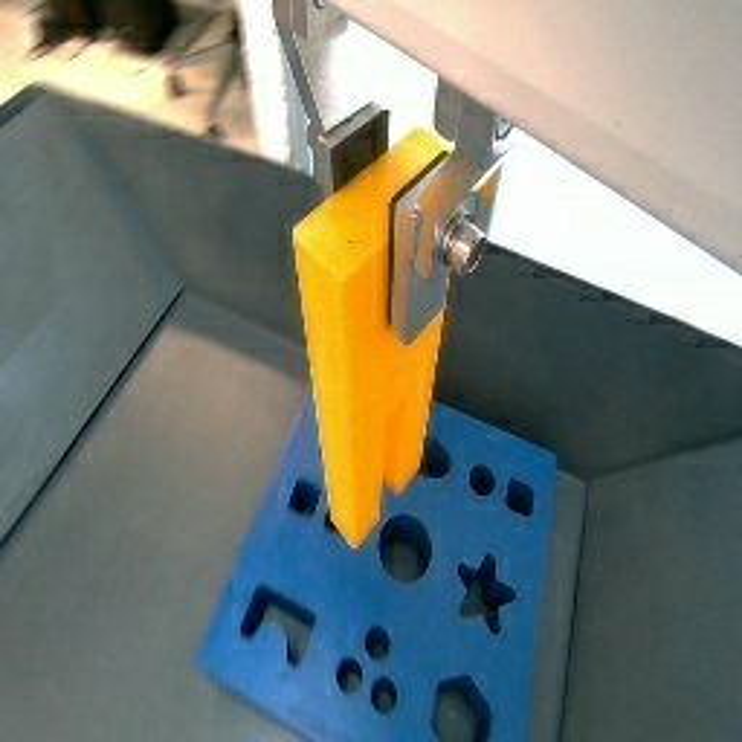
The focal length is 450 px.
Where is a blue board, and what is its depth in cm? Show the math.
Location: (430, 630)
Endpoints: (238, 556), (540, 592)
Span in pixels = sqrt((540 - 238)**2 + (592 - 556)**2) = 304 px
Physical span ~ 23.8 cm
Distance = focal length * physical span / span in pixels = 450 * 23.8 / 304 = 35.2 cm
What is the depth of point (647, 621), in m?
0.34
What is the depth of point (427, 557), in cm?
38.4
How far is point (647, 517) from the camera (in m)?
0.38
